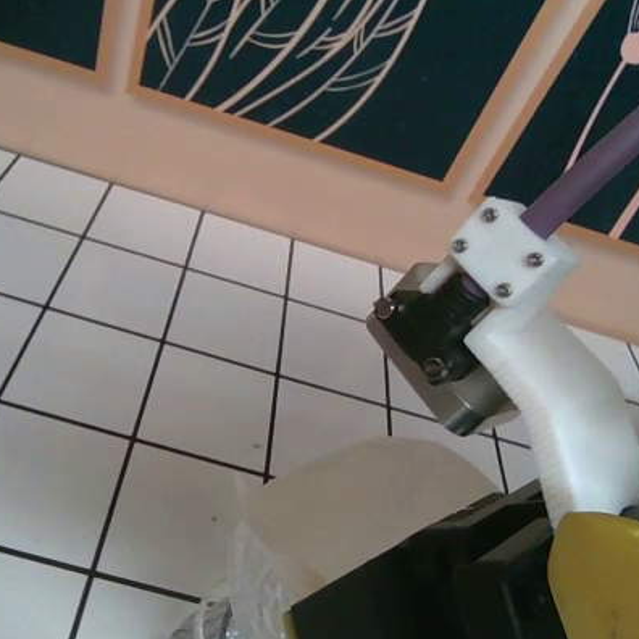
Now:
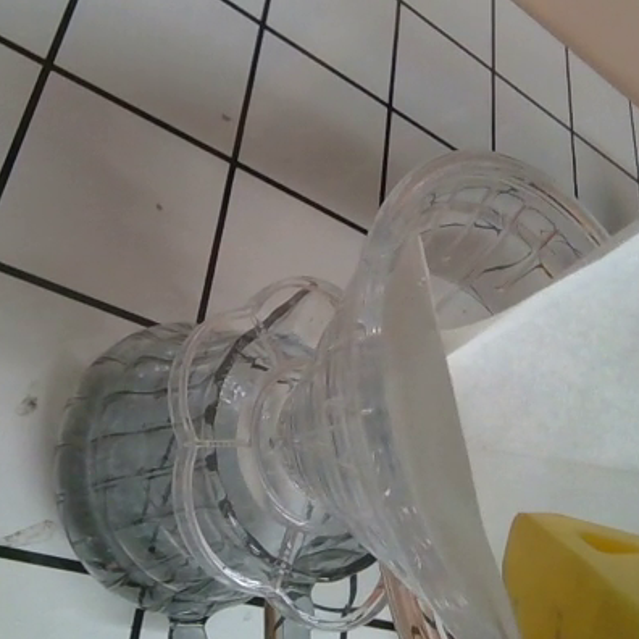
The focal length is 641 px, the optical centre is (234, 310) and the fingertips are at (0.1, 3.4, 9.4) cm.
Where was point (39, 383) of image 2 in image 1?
out of view
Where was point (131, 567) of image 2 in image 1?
out of view
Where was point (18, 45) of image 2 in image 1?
[114, 432]
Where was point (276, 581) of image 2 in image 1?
out of view
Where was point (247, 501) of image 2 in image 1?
out of view
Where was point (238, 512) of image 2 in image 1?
out of view
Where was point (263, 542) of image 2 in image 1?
out of view
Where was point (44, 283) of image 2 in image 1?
[141, 585]
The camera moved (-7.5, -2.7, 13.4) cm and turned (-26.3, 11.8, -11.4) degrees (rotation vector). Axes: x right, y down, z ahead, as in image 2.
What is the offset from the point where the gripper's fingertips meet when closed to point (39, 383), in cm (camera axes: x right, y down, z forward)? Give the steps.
Same point in image 1: out of view, so can't triangulate
Estimated depth ≈ 24.4 cm
Right of the camera = (x - centre x) × depth / focal length = (39 - 234) × 24.4 / 641 = -7.4 cm
Down from the camera = (y - centre y) × depth / focal length = (383 - 310) × 24.4 / 641 = 2.8 cm
From the fingertips = (right, down, depth) - fingertips = (-7.4, 2.8, 24.4) - (0.1, 3.4, 9.4) = (-7.5, -0.6, 15.0) cm
Would closing now pinch that exact spot? no
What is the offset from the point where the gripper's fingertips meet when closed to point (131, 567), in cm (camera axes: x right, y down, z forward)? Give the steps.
Same point in image 1: out of view, so can't triangulate
Estimated depth ≈ 21.4 cm
Right of the camera = (x - centre x) × depth / focal length = (131 - 234) × 21.4 / 641 = -3.4 cm
Down from the camera = (y - centre y) × depth / focal length = (567 - 310) × 21.4 / 641 = 8.6 cm
From the fingertips = (right, down, depth) - fingertips = (-3.4, 8.6, 21.4) - (0.1, 3.4, 9.4) = (-3.5, 5.2, 12.0) cm
Would closing now pinch that exact spot? no
